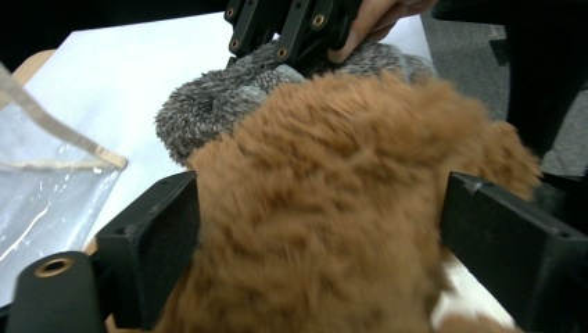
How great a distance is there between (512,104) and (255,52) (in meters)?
0.372

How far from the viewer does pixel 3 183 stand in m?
0.290

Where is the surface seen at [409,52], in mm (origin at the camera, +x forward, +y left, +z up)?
(300, -116, 115)

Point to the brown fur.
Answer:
(326, 208)

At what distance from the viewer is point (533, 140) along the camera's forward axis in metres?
0.414

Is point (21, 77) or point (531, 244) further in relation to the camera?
point (21, 77)

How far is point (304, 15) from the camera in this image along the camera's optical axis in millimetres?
159

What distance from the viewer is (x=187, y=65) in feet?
1.154

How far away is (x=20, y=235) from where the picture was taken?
251mm

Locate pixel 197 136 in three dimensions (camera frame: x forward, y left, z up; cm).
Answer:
(15.1, 4.8, 1.5)

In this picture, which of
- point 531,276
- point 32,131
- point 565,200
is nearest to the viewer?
point 531,276

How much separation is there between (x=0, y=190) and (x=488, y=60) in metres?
1.452

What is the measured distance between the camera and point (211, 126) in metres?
0.150

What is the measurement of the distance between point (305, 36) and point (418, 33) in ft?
0.676

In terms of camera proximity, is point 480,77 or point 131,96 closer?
point 131,96

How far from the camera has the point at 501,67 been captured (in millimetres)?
1150

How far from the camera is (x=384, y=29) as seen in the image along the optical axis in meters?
0.200

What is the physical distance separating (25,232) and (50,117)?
0.119 meters
